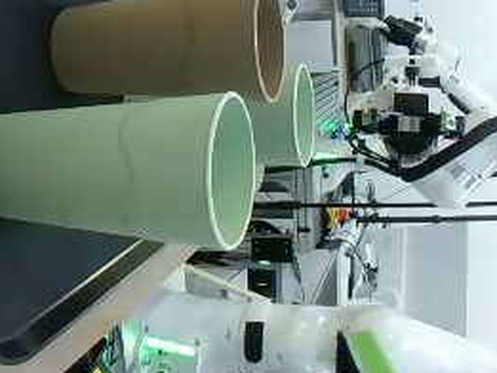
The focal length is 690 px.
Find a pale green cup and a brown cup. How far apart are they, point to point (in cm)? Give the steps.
Pale green cup: pixel (160, 168), depth ~ 35.2 cm
Brown cup: pixel (206, 39), depth ~ 43.8 cm
Difference across the image ~ 8.0 cm
Depth difference = 43.8 - 35.2 = 8.6 cm
Total distance = sqrt(difference across the image**2 + depth difference**2) = sqrt(8.0**2 + 8.6**2) = 11.7 cm
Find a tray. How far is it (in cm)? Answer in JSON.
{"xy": [23, 276], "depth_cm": 44.9}
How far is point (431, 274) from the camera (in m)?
2.407
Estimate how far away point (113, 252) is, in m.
0.579
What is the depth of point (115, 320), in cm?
59.3
